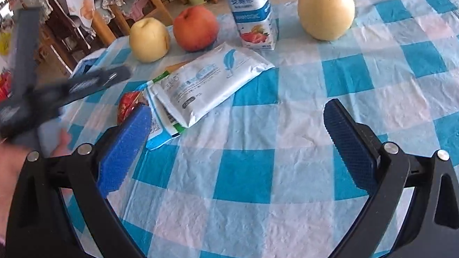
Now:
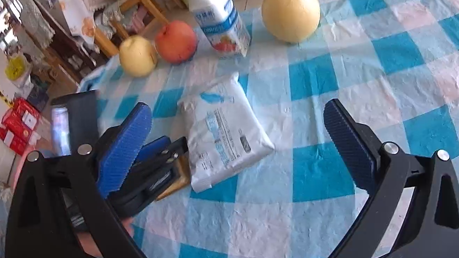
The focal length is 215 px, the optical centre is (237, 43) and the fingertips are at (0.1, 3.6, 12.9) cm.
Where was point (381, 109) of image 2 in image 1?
[413, 108]
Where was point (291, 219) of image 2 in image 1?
[333, 217]
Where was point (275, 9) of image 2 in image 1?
[316, 4]
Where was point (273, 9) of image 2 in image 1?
[312, 4]
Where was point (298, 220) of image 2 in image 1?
[341, 218]
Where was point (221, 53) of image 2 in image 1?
[248, 44]
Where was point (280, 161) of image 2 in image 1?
[321, 158]
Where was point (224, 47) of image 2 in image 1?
[252, 37]
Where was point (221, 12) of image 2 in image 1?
out of view
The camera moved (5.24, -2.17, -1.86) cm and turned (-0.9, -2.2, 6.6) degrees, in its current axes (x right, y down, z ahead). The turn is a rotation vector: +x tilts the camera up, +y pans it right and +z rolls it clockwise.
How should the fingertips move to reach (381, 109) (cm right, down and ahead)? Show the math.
Match in image 1: (413, 108)
Lens distortion: too large to triangulate
Depth by eye ≈ 17.0 cm
Right of the camera ≈ 14.3 cm
Down from the camera ≈ 6.6 cm
Offset = (right, down, depth) − fingertips = (14.3, 6.6, 17.0) − (0.1, 3.6, 12.9) = (14.2, 3.0, 4.1) cm
Between the fingers? no
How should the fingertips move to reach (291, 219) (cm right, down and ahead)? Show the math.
Match in image 1: (333, 217)
Lens distortion: too large to triangulate
Depth by eye ≈ 13.5 cm
Right of the camera ≈ 4.7 cm
Down from the camera ≈ 15.3 cm
Offset = (right, down, depth) − fingertips = (4.7, 15.3, 13.5) − (0.1, 3.6, 12.9) = (4.6, 11.7, 0.6) cm
Between the fingers? no
